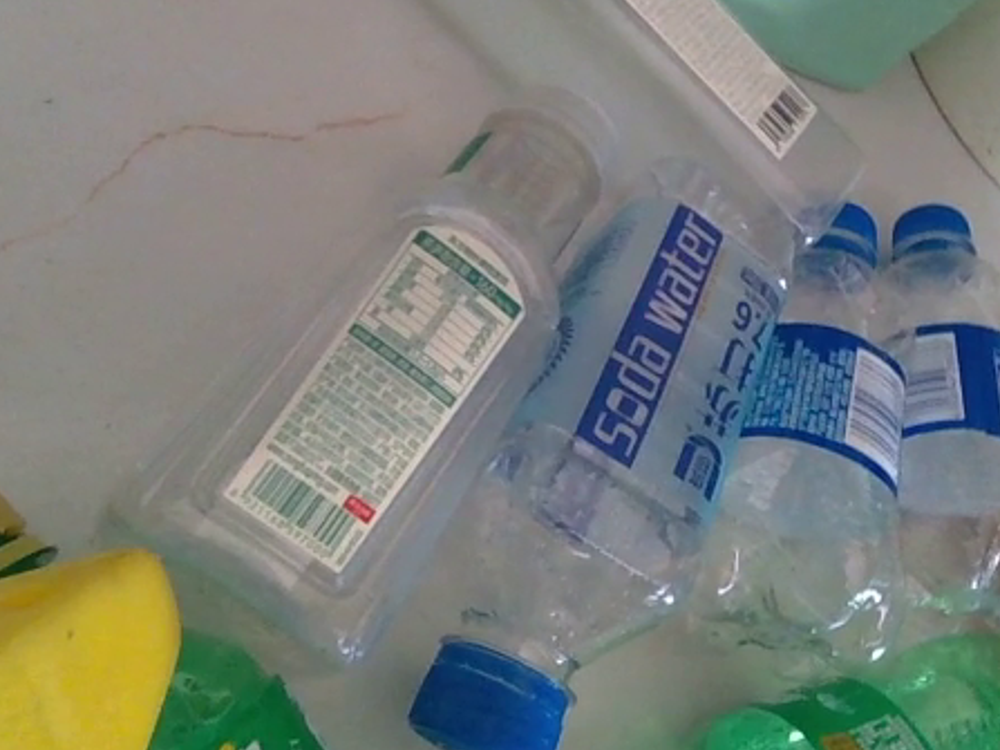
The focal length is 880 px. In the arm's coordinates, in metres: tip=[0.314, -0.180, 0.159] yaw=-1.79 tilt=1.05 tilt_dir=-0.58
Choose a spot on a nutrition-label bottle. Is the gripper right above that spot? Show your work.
Nutrition-label bottle: at (383, 413)
Where the gripper would land: (367, 654)
Error right in the picture ≈ -0.004 m
Error up in the picture ≈ 0.044 m
Picture right, in the arm's axes = (cos(yaw), sin(yaw)) = (cos(-1.79), sin(-1.79)) = (-0.217, -0.976)
Picture up, in the arm's axes = (-sin(yaw), cos(yaw)) = (0.976, -0.217)
Move = error right × picture right + error up × picture up = -0.004 × (-0.217, -0.976) + 0.044 × (0.976, -0.217) = (0.044, -0.006) m
New position = tip + move = (0.314, -0.180) + (0.044, -0.006) = (0.358, -0.186) m
Distance to move = √(0.044² + (-0.006)²) = 0.044 m
Lined up (within 0.02 m)? 0.044 ≥ 0.02, so no
